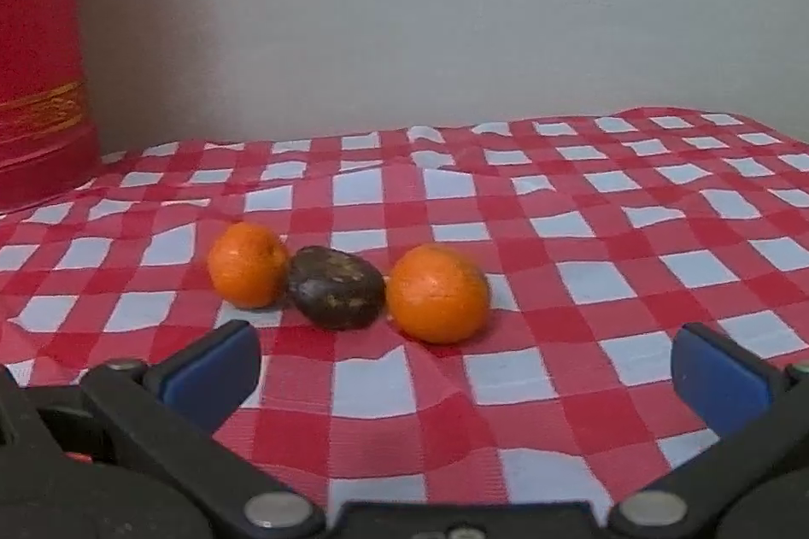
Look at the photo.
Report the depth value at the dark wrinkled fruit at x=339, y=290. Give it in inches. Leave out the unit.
10.1
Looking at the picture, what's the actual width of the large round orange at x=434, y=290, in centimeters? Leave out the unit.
4.1
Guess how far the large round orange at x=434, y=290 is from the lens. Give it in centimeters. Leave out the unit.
24.4
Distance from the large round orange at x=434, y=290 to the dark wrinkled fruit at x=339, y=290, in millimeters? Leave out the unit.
42
